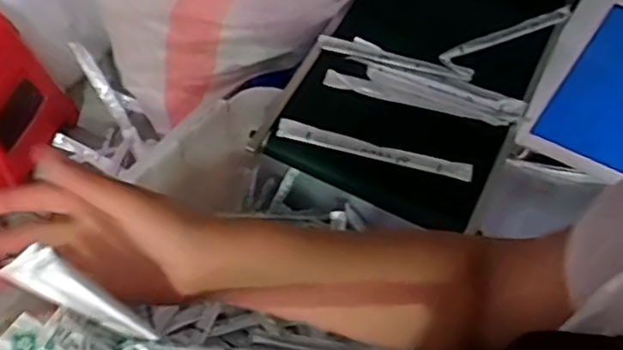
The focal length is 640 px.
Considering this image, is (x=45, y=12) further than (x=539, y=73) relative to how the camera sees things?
Yes

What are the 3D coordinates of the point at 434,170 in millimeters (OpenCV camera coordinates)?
(177, -7, 927)

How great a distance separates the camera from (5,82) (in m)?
1.24

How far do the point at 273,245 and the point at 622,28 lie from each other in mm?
860

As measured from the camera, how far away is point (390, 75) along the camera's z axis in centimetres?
99.3

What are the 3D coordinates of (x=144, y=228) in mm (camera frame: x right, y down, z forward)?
(-93, 30, 357)

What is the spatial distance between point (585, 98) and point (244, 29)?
1.992 ft

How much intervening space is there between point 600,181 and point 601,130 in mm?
249

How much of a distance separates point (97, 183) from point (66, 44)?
1.15 metres

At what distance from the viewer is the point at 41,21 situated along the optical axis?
1.29 metres

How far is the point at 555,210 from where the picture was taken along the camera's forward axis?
1.42 m

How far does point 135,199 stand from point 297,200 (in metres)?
0.88

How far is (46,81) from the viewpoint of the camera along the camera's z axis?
1328mm

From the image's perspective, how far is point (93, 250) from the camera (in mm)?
400

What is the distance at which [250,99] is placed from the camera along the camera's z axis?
1046mm

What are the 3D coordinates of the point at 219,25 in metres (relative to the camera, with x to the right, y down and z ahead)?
(-0.153, -0.249, 1.069)

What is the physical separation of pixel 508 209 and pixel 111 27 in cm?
92.3

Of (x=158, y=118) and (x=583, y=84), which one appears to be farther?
(x=158, y=118)

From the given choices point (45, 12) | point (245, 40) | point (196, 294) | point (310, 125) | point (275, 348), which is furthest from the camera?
point (45, 12)

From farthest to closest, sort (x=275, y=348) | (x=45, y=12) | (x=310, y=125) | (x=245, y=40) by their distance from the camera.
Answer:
1. (x=45, y=12)
2. (x=245, y=40)
3. (x=310, y=125)
4. (x=275, y=348)

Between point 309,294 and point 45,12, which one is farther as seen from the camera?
point 45,12

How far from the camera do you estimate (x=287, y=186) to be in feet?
3.99

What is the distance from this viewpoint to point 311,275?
1.259 ft
